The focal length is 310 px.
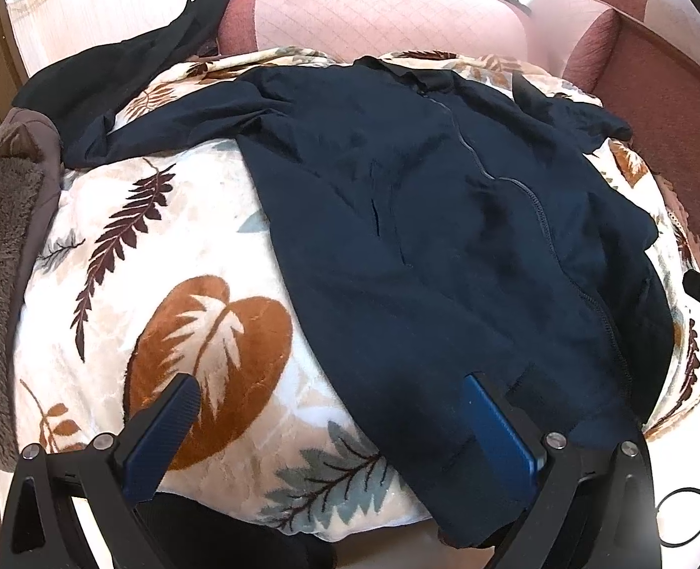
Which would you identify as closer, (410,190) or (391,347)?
(391,347)

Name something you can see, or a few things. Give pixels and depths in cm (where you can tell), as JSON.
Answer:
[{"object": "black garment", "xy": [111, 69], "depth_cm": 32.5}, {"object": "navy zip-up jacket", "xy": [445, 239], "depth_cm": 22.1}, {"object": "cable", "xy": [685, 489]}]

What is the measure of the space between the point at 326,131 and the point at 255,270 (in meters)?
0.159

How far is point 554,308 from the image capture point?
0.611ft

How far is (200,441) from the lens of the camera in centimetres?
15.6

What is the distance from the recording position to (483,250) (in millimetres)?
214

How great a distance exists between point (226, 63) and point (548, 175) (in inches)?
20.38

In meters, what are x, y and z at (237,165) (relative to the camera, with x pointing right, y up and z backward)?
(-0.105, 0.113, -0.262)

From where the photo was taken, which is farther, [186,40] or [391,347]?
[186,40]

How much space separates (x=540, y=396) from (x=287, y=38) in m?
0.614

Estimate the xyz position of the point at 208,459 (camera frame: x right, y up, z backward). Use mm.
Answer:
(-86, -109, -152)

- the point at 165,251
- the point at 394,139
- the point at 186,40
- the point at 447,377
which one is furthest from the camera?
the point at 186,40

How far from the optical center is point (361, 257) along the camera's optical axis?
20.0 cm

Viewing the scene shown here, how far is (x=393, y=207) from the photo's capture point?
23.5cm

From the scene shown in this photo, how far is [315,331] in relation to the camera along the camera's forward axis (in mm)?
186

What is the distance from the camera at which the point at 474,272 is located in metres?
0.204

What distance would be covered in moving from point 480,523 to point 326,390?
5.04 inches

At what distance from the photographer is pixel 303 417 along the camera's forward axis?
170 millimetres
